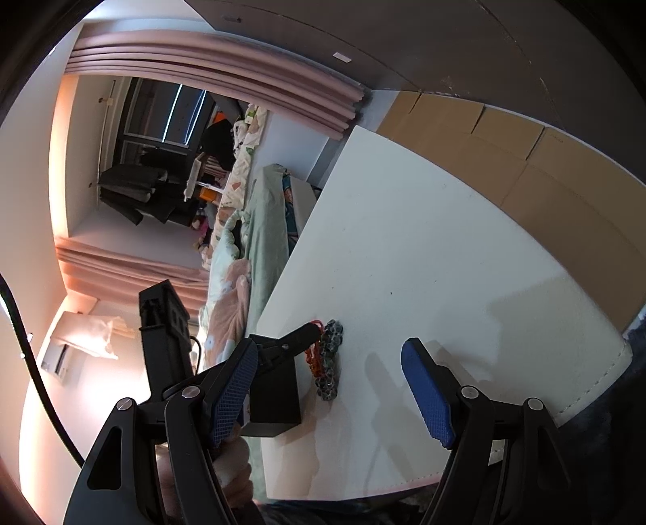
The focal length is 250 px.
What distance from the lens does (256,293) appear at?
663mm

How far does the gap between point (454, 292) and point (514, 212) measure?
1.734ft

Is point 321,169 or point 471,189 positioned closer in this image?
point 471,189

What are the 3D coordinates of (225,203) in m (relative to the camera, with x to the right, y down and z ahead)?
(-0.771, -0.573, 1.737)

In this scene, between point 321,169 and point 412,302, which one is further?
point 321,169

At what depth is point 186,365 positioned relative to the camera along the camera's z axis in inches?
6.74

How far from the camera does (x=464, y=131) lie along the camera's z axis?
2.012 ft

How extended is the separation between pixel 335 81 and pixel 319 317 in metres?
1.556

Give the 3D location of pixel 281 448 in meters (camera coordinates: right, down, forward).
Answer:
(-0.059, 0.219, 0.263)

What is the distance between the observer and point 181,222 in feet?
6.960

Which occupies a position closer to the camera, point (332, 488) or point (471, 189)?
point (471, 189)

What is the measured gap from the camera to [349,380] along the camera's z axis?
18.5 cm

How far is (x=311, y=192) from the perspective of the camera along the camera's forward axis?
4.905 feet

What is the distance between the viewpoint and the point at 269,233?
0.879 m

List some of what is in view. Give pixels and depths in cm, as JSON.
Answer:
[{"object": "box", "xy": [275, 392], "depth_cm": 25.6}]

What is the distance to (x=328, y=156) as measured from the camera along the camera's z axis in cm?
164.0

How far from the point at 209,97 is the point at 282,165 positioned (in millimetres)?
1338

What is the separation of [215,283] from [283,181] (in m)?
0.743
